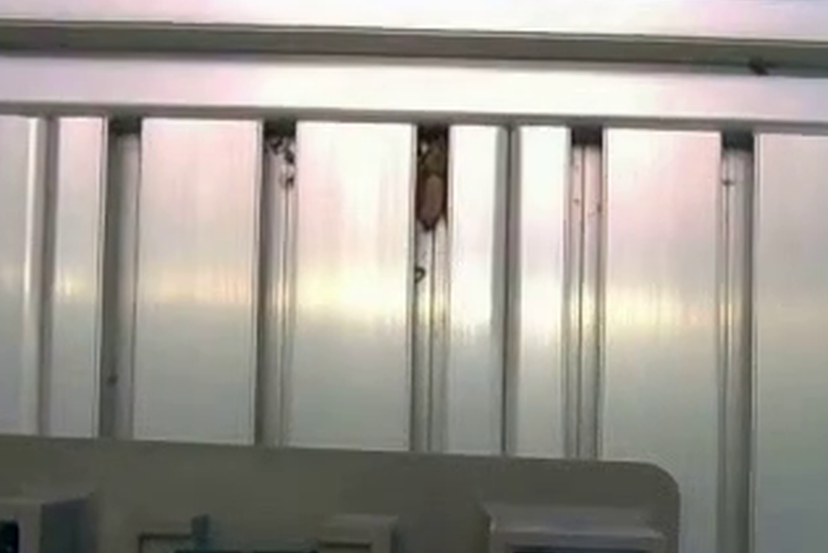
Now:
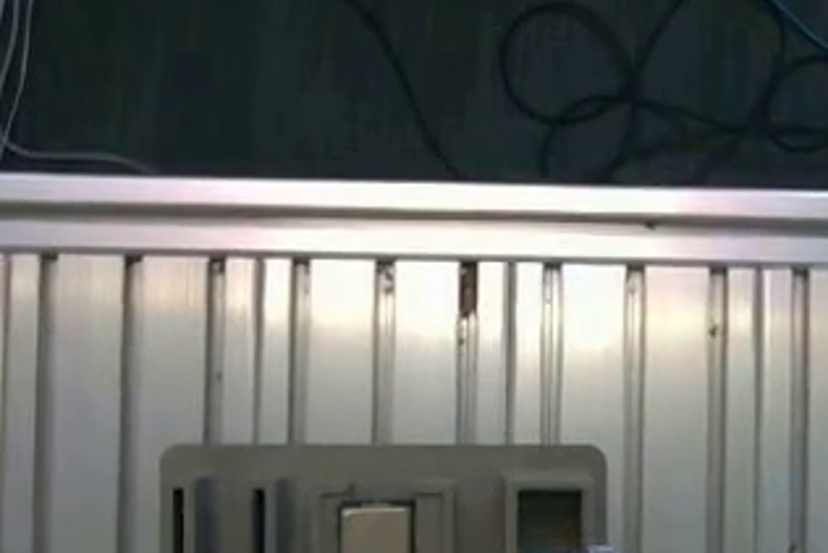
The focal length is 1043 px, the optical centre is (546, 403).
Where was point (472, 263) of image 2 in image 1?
[440, 129]
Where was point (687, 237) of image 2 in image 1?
[825, 86]
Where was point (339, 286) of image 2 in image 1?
[195, 173]
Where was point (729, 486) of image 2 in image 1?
out of view
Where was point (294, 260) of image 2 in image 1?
[113, 122]
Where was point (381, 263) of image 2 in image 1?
[273, 129]
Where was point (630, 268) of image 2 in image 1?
[727, 140]
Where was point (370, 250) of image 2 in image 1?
[253, 103]
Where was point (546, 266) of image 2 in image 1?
[574, 134]
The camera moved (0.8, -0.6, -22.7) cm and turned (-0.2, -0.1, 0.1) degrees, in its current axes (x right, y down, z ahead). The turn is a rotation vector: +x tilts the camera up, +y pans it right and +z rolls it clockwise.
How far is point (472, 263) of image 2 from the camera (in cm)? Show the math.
Same point in image 1: (440, 129)
Lens distortion: small
Without the rotation = (440, 129) rotated by (0.2, 0.1, -0.1) degrees = (441, 125)
Shift in y = 125 - 263 = -138 px
Pixels from centre = 125 - 403 = -278 px
Depth = (focal length * move down - pixels from centre * move ahead) / shift = (1043 * (-0.6) - (-278) * (-22.7)) / (-138) = (-625.8 - 6310.6) / (-138) = -6936.4 / (-138) = 50.3 cm
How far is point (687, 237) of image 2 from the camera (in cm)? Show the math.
Same point in image 1: (825, 86)
Lens distortion: small
Without the rotation = (825, 86) rotated by (0.2, 0.1, -0.1) degrees = (827, 81)
Shift in y = 81 - 237 = -156 px
Pixels from centre = 81 - 403 = -322 px
Depth = (focal length * move down - pixels from centre * move ahead) / shift = (1043 * (-0.6) - (-322) * (-22.7)) / (-156) = (-625.8 - 7309.4) / (-156) = -7935.2 / (-156) = 50.9 cm
